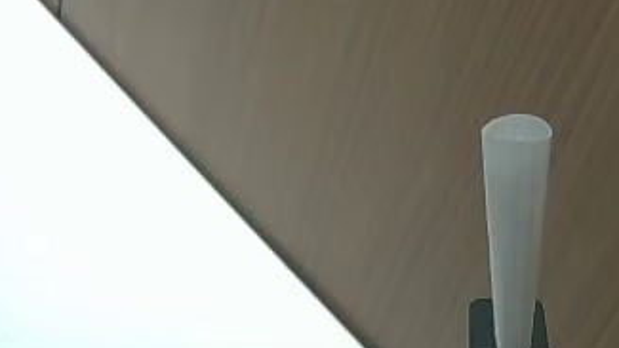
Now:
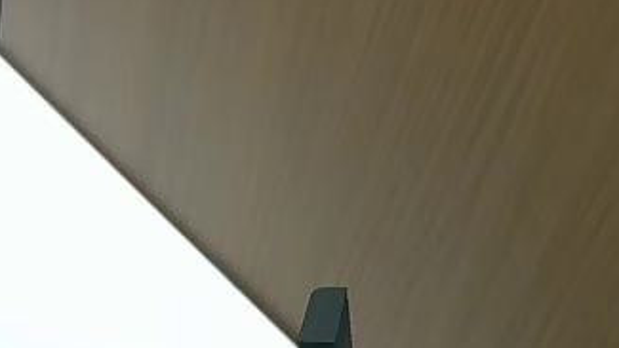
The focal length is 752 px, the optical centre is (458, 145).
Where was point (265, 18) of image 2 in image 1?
[325, 4]
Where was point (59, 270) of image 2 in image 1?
[120, 246]
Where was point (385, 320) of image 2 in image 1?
[436, 311]
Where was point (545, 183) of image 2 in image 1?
[606, 189]
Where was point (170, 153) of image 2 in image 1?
[226, 132]
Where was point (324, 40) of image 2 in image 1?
[384, 31]
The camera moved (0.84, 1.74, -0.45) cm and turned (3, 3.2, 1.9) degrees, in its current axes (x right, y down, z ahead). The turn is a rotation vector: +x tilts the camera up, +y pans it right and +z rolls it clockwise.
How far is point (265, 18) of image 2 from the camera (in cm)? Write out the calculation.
Match in image 1: (325, 4)
Lens distortion: small
Without the rotation = (325, 4) rotated by (-3, -3.2, -1.9) degrees = (279, 48)
Parallax in y = 48 - 18 = 30 px
Pixels from centre = 48 - 145 = -97 px
Depth = (focal length * move down - pixels from centre * move ahead) / parallax = (752 * 1.74 - (-97) * (-0.45)) / 30 = (1308.48 - 43.65) / 30 = 1264.83 / 30 = 42.2 cm
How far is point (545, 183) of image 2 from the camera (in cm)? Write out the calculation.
Match in image 1: (606, 189)
Lens distortion: small
Without the rotation = (606, 189) rotated by (-3, -3.2, -1.9) degrees = (565, 224)
Parallax in y = 224 - 183 = 41 px
Pixels from centre = 224 - 145 = 79 px
Depth = (focal length * move down - pixels from centre * move ahead) / parallax = (752 * 1.74 - 79 * (-0.45)) / 41 = (1308.48 - (-35.55)) / 41 = 1344.03 / 41 = 32.8 cm
